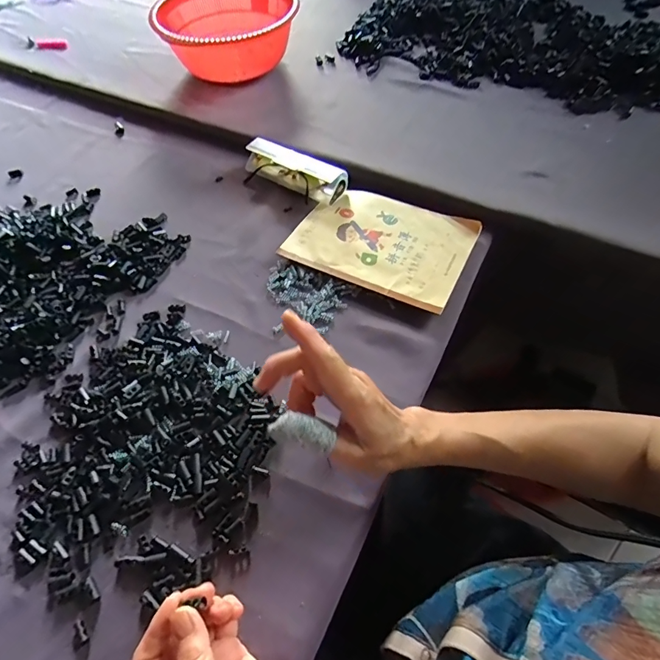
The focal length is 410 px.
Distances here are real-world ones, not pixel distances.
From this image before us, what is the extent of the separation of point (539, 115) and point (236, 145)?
460 millimetres

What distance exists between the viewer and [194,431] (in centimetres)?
38.7

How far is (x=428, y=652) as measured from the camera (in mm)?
301

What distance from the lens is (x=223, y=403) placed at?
15.77 inches

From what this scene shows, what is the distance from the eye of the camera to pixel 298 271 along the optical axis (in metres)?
0.485

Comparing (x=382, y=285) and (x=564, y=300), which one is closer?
(x=382, y=285)

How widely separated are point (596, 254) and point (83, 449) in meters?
0.592

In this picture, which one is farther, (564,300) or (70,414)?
(564,300)

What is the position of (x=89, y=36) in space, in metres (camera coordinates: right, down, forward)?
(-0.497, -0.608, 0.841)

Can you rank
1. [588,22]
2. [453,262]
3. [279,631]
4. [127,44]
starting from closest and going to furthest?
[279,631]
[453,262]
[588,22]
[127,44]

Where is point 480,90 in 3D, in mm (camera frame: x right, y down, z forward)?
(242, -385, 654)

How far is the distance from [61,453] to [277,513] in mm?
214

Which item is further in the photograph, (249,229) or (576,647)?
(249,229)

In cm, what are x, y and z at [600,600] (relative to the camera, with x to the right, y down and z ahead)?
(16.3, 16.3, 24.5)

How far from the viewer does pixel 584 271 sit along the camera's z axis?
50.4 centimetres

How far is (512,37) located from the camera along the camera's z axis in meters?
0.677

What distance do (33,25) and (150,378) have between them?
961 millimetres

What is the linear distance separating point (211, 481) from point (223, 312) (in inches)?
7.44

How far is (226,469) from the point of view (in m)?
0.369

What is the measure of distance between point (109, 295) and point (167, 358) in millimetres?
123

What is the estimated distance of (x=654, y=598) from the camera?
0.221 meters

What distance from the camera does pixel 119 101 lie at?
714 millimetres

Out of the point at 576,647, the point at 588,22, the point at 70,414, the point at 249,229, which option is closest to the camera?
the point at 576,647
